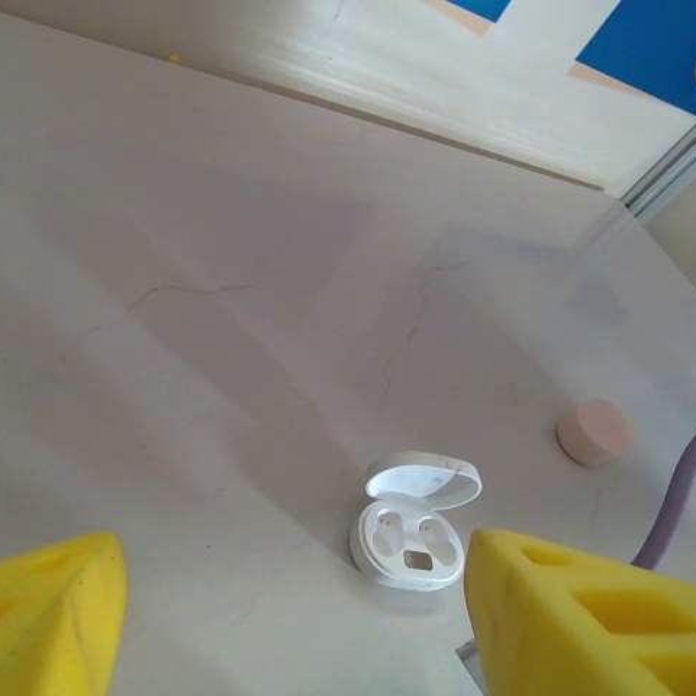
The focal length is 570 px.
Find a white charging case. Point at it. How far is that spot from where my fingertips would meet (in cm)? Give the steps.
Where the fingertips would meet: pixel (296, 559), depth: about 9.4 cm
White charging case: pixel (406, 547), depth: about 27.2 cm
Forward = object depth - fingertip depth = 27.2 - 9.4 = 17.8 cm
Right of the fingertips: about 5.6 cm
Down from the fingertips: about 6.1 cm
Straight-line distance = sqrt(forward^2 + right^2 + down^2) = sqrt(17.8^2 + 5.6^2 + 6.1^2) = 19.6 cm
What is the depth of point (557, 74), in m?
0.659
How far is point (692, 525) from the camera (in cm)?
40.4
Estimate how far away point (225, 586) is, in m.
0.244
